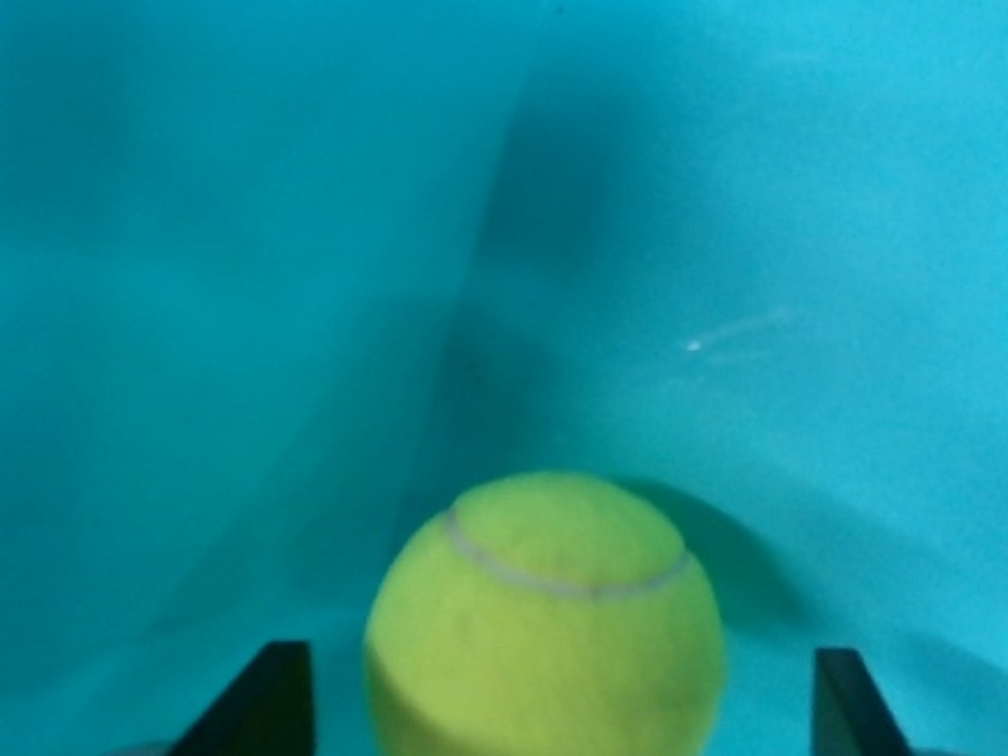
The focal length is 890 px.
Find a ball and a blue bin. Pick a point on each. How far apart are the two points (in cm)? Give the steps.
Ball: pixel (544, 640), depth: about 14.5 cm
Blue bin: pixel (848, 172), depth: about 15.9 cm
Offset in the image plane: about 9.5 cm
Depth offset = 15.9 - 14.5 = 1.4 cm
Straight-line distance = sqrt(offset in the image plane^2 + depth offset^2) = sqrt(9.5^2 + 1.4^2) = 9.6 cm
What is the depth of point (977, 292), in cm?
15.4
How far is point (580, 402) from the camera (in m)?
0.19
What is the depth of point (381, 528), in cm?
21.3
